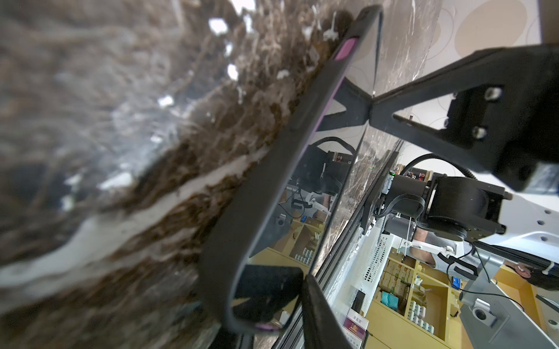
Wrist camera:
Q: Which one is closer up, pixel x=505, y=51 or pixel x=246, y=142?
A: Pixel x=246, y=142
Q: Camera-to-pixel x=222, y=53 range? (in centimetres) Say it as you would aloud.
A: Five centimetres
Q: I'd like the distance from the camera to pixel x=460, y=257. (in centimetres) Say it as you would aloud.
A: Sixty-two centimetres
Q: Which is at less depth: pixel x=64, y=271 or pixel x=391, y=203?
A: Pixel x=64, y=271
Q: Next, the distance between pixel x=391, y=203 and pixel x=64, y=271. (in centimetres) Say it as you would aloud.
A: Thirty-eight centimetres
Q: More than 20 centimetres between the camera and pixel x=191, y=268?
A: No
